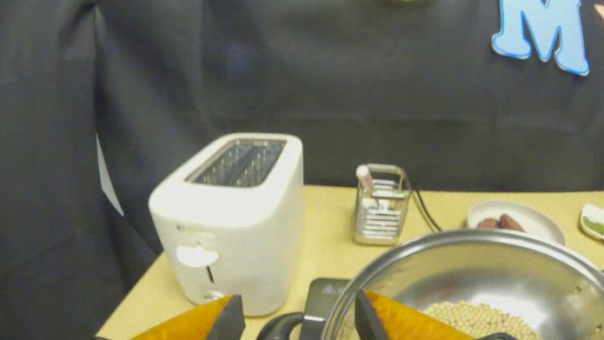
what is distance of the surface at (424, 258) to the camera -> 22.0 cm
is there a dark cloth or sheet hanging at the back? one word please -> yes
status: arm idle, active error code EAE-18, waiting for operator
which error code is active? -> EAE-18
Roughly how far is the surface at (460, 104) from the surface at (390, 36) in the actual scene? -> 22.6 cm
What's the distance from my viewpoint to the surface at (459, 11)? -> 43.0 cm
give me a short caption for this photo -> kitchen items on a light tabletop
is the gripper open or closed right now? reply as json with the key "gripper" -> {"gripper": "open"}
